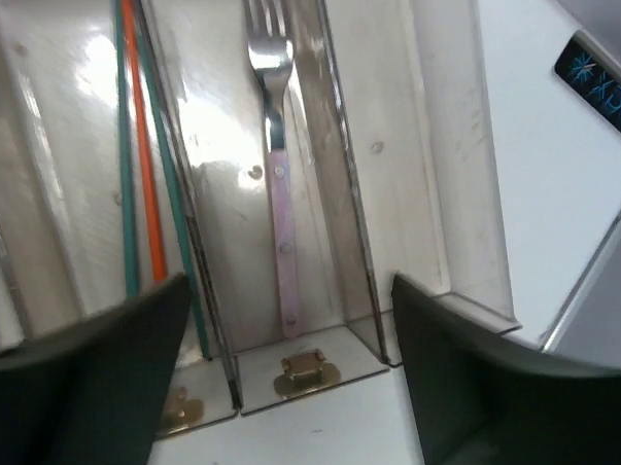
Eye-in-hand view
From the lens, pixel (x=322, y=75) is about 233 mm away.
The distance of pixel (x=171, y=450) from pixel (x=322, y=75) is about 252 mm.
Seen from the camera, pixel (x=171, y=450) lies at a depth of 256 mm.
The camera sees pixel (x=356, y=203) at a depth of 199 mm.
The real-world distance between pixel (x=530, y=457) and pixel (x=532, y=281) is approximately 277 mm.
